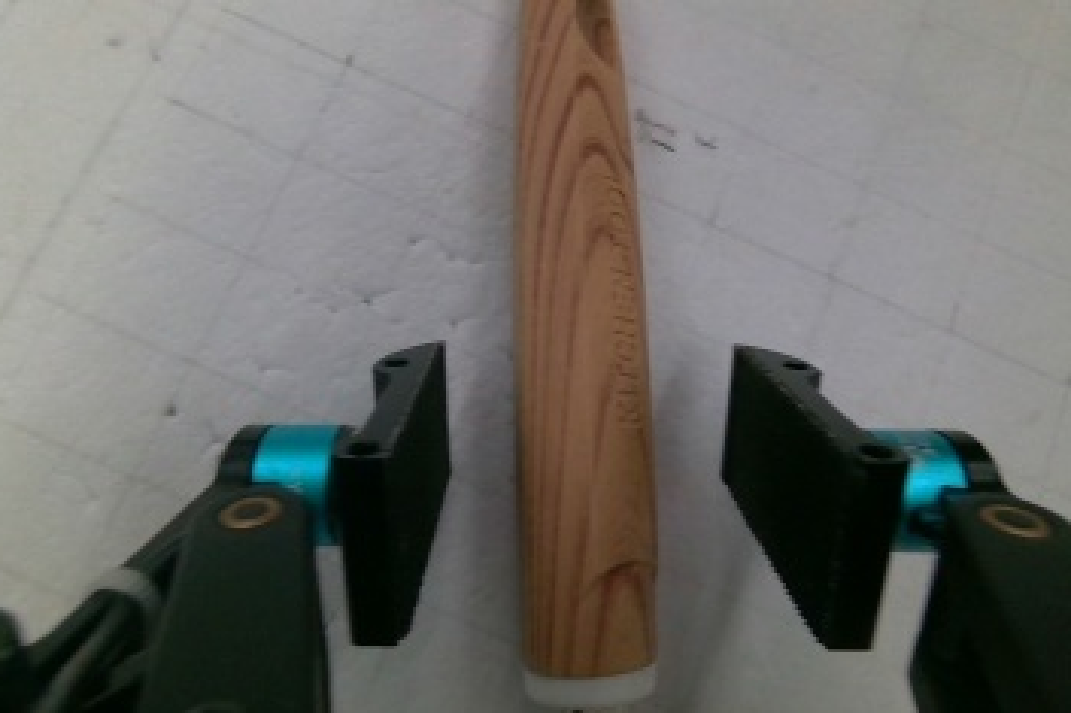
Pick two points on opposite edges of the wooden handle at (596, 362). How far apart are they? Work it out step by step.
True size: about 1.8 cm
Edges: (517, 362), (647, 362)
Apparent size = 647 - 517 = 130 px
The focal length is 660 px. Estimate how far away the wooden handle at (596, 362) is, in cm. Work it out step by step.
Distance from the camera = focal length * true size / apparent size = 660 * 1.8 / 130 = 9.1 cm
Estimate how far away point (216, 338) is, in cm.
10.7
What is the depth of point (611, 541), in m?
0.086
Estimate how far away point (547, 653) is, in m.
0.085
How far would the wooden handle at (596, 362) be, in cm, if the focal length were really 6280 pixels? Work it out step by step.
Distance from the camera = focal length * true size / apparent size = 6280 * 1.8 / 130 = 87.0 cm
